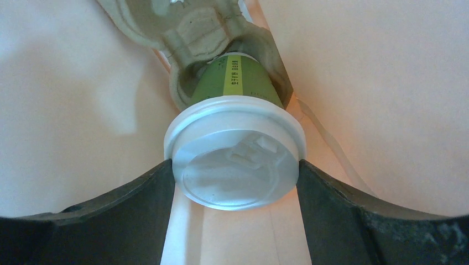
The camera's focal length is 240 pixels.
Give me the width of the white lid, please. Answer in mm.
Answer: approx. 83 mm
